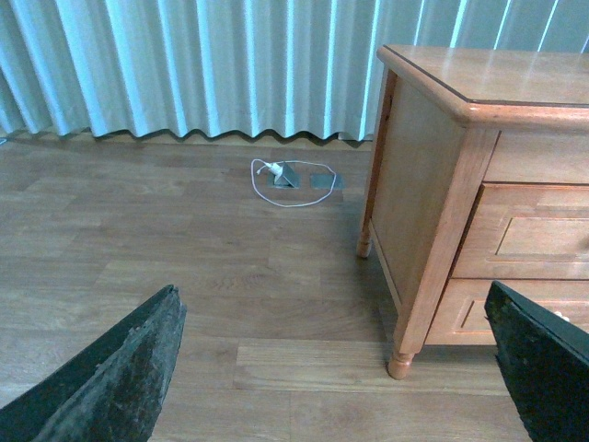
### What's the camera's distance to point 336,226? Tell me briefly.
That's 111.7 cm.

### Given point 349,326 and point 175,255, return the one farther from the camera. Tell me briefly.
I'd go with point 175,255.

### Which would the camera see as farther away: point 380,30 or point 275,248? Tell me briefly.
The more distant is point 380,30.

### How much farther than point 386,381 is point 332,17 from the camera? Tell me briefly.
66.5 cm, approximately.

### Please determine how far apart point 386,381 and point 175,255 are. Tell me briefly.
roughly 60.5 cm

